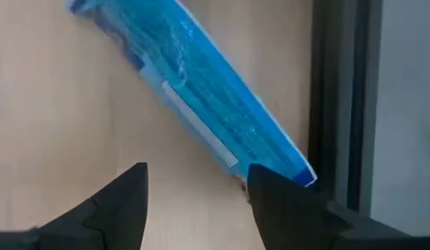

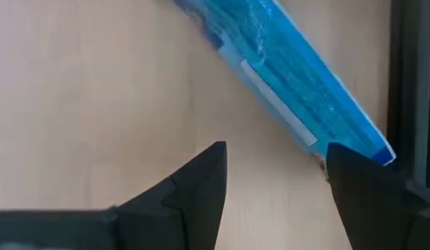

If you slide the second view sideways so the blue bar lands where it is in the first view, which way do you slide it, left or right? left
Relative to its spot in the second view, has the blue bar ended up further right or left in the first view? left
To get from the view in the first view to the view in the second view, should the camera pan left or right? left
